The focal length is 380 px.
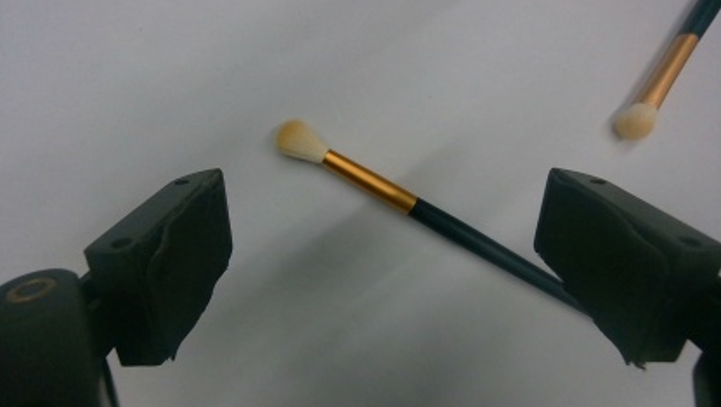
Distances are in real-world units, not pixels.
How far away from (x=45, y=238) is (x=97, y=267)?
94 millimetres

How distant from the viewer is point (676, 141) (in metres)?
0.15

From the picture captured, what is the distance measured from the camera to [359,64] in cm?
14.2

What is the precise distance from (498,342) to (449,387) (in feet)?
0.08

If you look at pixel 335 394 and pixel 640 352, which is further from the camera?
pixel 335 394

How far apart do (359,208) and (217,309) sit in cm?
6.2

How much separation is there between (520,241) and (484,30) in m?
0.08

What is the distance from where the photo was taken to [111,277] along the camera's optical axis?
0.203ft

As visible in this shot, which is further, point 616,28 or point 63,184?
point 616,28

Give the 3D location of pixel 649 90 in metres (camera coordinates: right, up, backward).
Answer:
(0.112, 0.044, -0.145)

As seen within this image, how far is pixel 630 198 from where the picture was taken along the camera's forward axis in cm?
7.9

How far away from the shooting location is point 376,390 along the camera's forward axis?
13.7 centimetres

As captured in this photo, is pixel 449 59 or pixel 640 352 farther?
pixel 449 59

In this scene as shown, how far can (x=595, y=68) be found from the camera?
0.15 meters

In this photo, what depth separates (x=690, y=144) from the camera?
0.501ft

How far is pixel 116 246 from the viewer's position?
64 mm

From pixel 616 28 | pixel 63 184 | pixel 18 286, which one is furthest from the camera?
pixel 616 28

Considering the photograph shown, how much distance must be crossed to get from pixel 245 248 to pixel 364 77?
0.08 m

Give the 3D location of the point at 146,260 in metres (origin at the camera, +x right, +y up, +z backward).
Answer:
(-0.037, -0.010, -0.065)

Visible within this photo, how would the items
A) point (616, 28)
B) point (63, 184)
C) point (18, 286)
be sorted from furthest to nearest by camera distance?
1. point (616, 28)
2. point (63, 184)
3. point (18, 286)

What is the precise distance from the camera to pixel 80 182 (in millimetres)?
131

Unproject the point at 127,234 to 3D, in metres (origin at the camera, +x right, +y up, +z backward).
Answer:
(-0.041, -0.006, -0.066)

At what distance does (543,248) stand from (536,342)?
0.220ft
